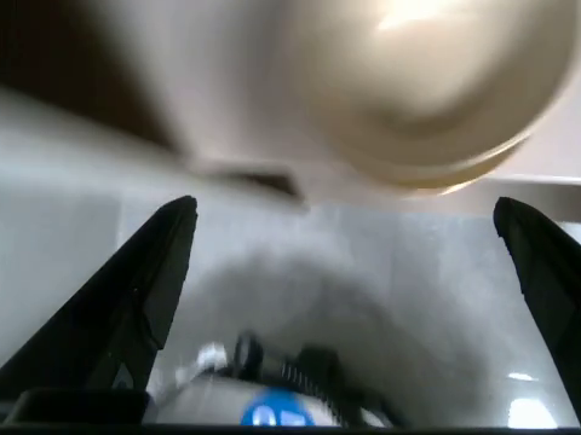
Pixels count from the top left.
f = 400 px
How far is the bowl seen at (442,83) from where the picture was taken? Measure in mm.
roughly 248 mm
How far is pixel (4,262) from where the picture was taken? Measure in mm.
roughly 657 mm
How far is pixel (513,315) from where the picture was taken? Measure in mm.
roughly 608 mm
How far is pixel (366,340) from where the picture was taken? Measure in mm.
roughly 687 mm
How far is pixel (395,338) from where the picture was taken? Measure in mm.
roughly 670 mm
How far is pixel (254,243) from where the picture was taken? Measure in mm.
roughly 762 mm
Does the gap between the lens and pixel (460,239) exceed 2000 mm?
no
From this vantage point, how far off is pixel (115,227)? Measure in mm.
roughly 842 mm
